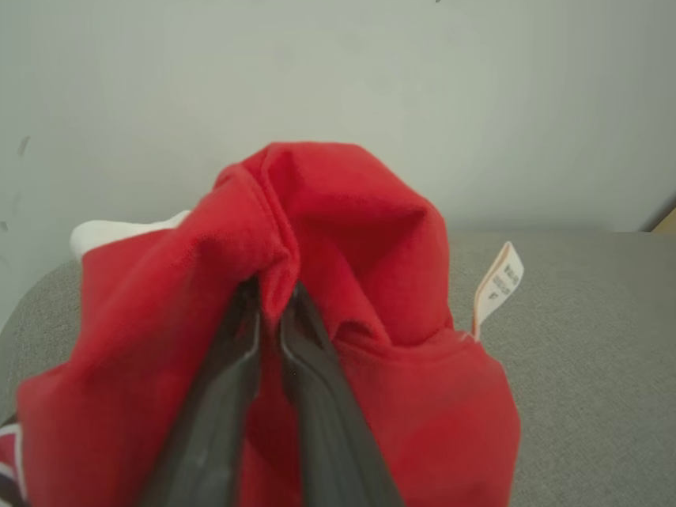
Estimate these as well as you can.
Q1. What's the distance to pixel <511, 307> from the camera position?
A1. 30.0cm

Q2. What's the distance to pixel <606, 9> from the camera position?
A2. 43.1cm

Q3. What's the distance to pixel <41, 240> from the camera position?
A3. 36.0cm

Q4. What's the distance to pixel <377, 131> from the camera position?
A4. 43.5cm

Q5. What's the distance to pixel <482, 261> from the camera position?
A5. 36.1cm

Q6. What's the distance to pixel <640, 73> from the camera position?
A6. 51.2cm

